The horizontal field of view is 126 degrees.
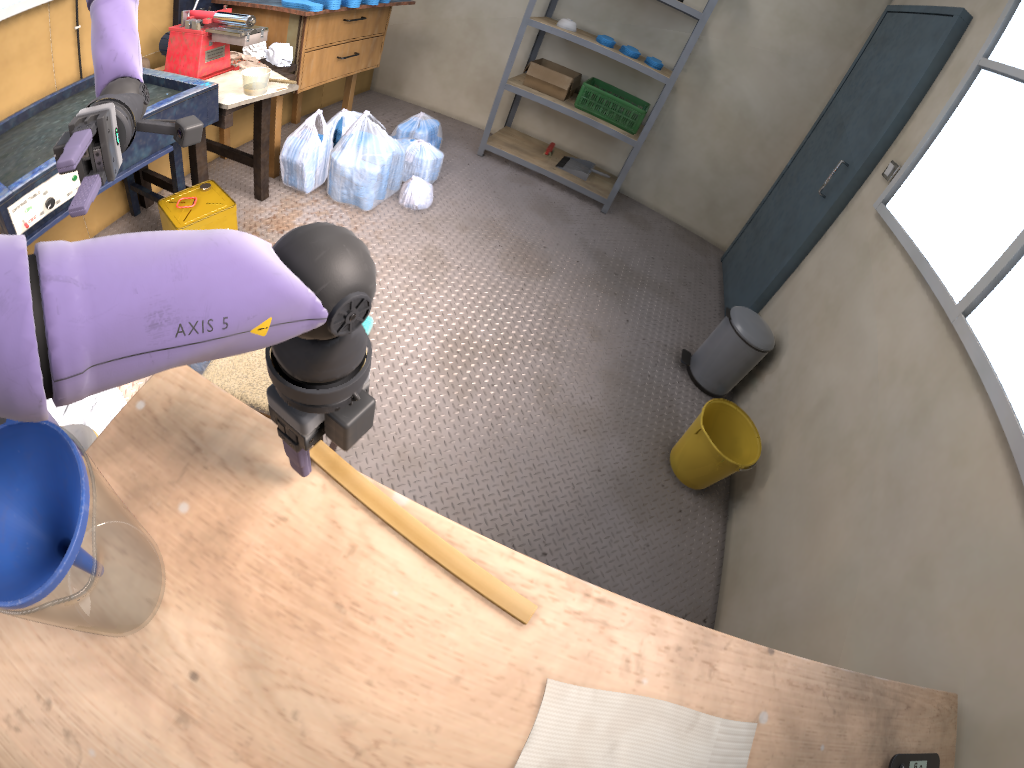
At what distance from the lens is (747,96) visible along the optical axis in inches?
87.81

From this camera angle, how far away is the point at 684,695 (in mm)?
346

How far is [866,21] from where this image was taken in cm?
155.5

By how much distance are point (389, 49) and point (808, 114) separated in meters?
2.894

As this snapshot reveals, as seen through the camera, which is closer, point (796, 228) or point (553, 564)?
point (553, 564)

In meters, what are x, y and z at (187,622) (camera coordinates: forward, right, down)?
(0.264, -0.249, 0.183)

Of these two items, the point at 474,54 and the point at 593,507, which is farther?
the point at 474,54

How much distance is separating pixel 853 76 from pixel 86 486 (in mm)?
3107

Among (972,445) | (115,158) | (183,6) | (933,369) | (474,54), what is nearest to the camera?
(115,158)

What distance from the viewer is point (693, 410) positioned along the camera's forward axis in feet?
6.229

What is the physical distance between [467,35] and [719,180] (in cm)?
195.5

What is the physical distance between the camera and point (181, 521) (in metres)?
0.308

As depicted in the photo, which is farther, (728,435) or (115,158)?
(728,435)

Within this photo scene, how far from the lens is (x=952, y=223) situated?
89.6 centimetres

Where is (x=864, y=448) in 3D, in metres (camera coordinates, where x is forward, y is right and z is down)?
(1.050, 0.997, 0.182)

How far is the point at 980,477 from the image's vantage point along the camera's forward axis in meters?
0.617

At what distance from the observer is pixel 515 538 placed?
1.325 metres

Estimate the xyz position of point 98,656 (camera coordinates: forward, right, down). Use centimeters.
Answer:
(21.4, -32.0, 21.1)

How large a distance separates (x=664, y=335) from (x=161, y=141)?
7.160 feet

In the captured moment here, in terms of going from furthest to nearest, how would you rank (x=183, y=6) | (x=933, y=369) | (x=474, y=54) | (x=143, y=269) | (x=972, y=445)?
(x=474, y=54) → (x=183, y=6) → (x=933, y=369) → (x=972, y=445) → (x=143, y=269)

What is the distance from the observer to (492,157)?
275.0 cm

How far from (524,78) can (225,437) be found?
9.579 feet

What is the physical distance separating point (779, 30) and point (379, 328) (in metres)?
2.779
